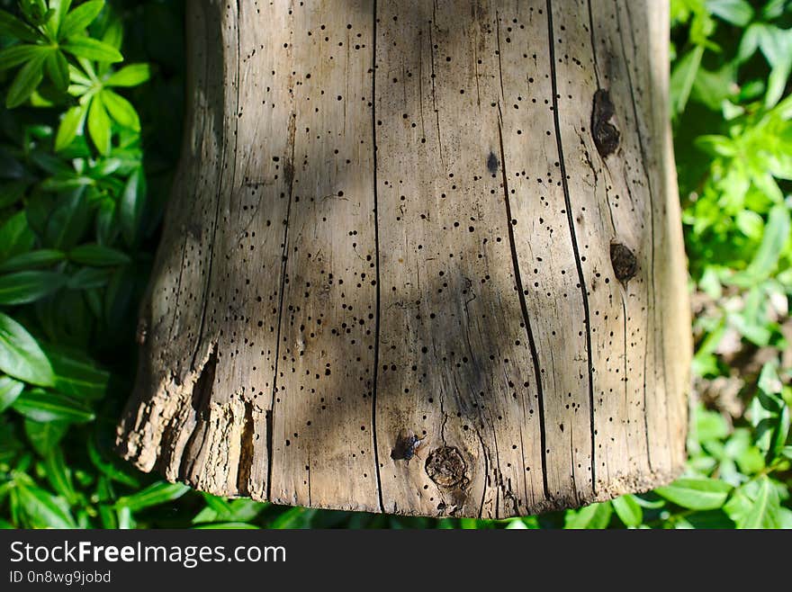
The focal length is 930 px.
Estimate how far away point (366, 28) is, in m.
0.438
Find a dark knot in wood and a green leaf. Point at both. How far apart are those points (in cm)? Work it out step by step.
Dark knot in wood: at (604, 124), depth ≈ 45.4 cm
Green leaf: at (697, 493), depth ≈ 54.2 cm
Offset across the image ≈ 21.1 cm
Depth offset = 54.2 - 45.4 = 8.8 cm
Total distance = √(offset across the image² + depth offset²) = √(21.1² + 8.8²) = 22.9 cm
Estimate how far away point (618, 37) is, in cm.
46.7
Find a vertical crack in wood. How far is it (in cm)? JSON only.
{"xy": [525, 307], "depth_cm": 43.2}
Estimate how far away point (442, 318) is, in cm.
42.7
